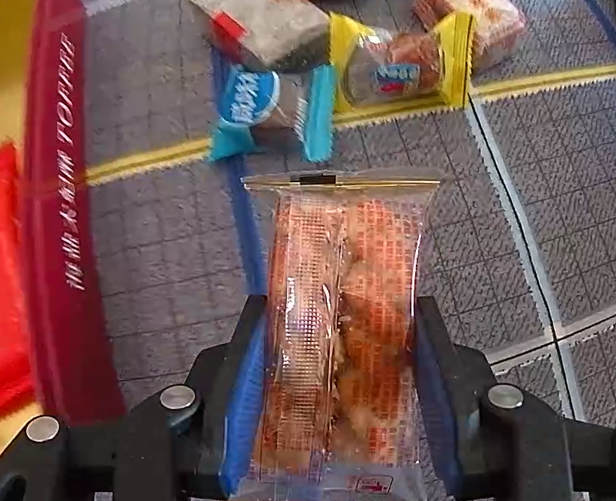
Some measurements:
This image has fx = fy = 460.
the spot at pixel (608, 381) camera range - 149 mm
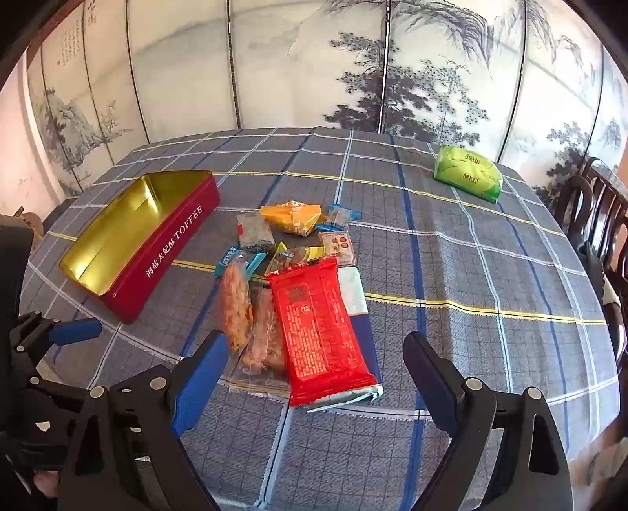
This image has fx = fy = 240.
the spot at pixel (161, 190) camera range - 347 mm
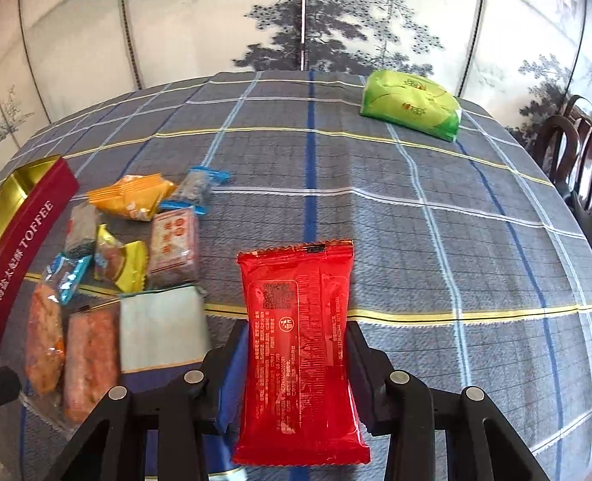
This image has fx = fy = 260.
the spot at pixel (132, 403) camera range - 58 mm
